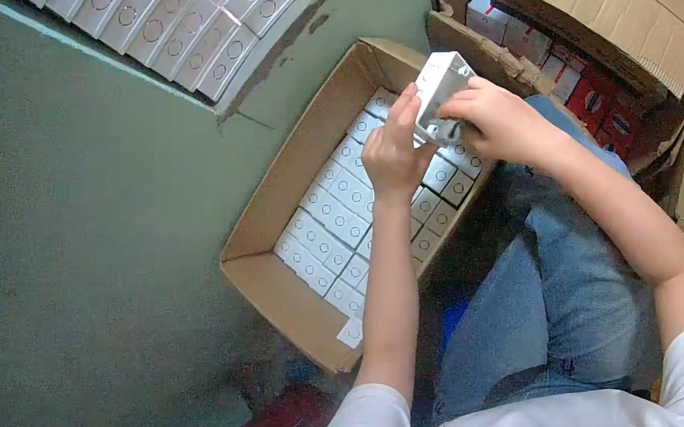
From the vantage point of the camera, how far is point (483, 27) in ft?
2.238

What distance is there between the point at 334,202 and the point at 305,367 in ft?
1.136

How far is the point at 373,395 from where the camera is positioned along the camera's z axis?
0.293 meters

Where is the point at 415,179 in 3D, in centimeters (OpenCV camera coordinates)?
(9.3, -4.2, 38.8)

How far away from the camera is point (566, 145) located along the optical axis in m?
0.247

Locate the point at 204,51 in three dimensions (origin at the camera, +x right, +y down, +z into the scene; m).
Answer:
(-0.178, -0.190, 0.321)

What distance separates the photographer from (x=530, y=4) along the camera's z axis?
0.549 meters

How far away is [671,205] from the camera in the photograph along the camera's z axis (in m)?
0.459

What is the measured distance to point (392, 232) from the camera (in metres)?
0.404

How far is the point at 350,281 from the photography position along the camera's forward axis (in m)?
0.665

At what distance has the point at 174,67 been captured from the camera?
0.992ft

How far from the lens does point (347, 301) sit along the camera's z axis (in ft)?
2.193

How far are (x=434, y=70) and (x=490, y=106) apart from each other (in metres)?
0.091

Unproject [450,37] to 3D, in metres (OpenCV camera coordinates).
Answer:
(0.231, -0.397, 0.596)

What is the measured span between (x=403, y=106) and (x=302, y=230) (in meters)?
0.430
